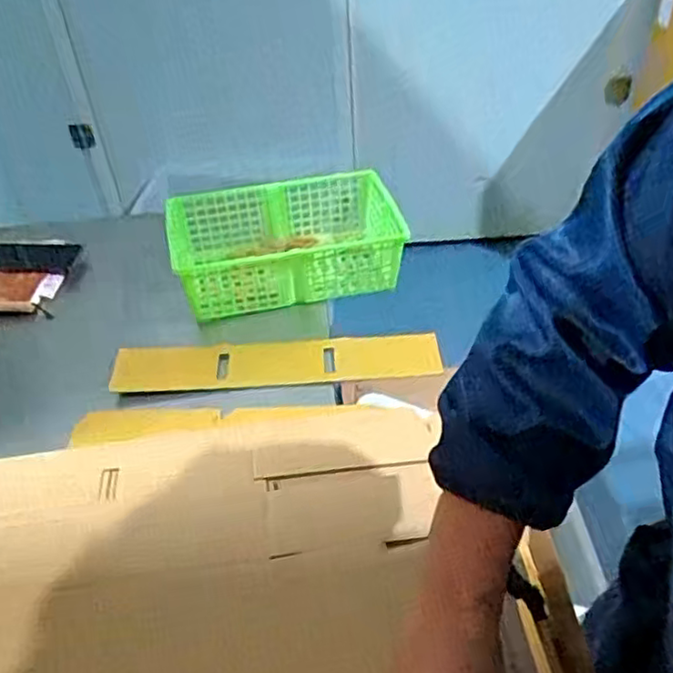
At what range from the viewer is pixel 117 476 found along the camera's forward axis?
24.68 inches

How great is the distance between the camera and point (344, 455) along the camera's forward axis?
2.054 ft

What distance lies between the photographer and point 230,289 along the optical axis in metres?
0.929

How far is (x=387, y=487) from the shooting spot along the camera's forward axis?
1.946ft

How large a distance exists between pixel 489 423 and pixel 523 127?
1.899 meters

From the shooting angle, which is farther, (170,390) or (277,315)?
(277,315)

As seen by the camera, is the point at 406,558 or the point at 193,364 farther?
the point at 193,364

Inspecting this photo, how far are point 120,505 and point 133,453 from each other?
58 millimetres

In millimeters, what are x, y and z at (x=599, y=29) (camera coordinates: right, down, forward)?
(703, -811, 1887)

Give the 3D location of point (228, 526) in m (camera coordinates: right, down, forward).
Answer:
(-0.098, 0.171, 0.569)

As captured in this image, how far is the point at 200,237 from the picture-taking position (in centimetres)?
104.9

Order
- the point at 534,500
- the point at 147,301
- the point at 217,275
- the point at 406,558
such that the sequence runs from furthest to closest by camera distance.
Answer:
the point at 147,301, the point at 217,275, the point at 406,558, the point at 534,500

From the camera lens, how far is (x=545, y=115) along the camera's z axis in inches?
80.87

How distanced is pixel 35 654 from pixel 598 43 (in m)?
2.016

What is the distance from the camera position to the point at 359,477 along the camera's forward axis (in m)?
0.607

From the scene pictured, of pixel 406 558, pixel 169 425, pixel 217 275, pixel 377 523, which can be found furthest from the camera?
pixel 217 275

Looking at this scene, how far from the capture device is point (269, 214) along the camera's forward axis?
107.8 centimetres

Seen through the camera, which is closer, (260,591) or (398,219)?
(260,591)

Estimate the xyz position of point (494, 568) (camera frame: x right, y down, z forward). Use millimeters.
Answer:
(93, 138, 377)

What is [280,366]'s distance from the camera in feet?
2.934

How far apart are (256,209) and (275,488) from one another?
22.60 inches

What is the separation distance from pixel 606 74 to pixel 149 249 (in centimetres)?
155.5

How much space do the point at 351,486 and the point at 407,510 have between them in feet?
0.193
